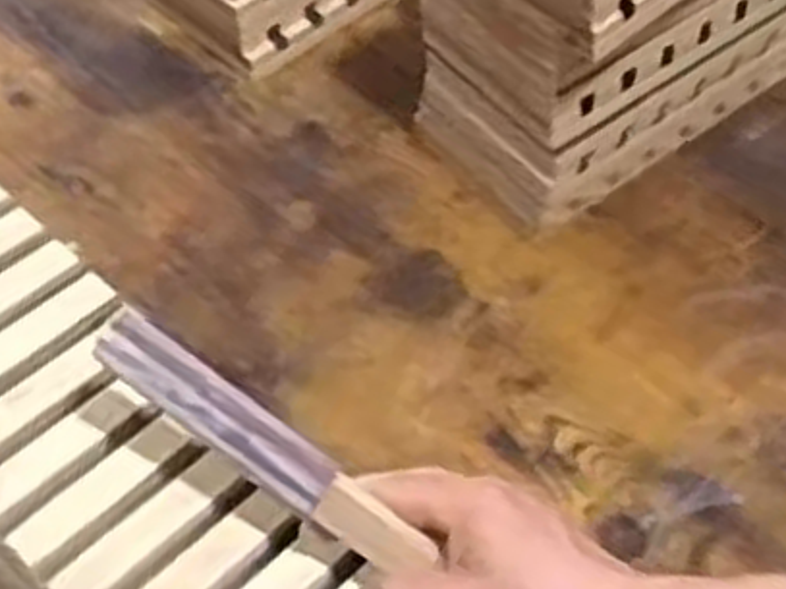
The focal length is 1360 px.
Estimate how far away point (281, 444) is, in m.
0.558
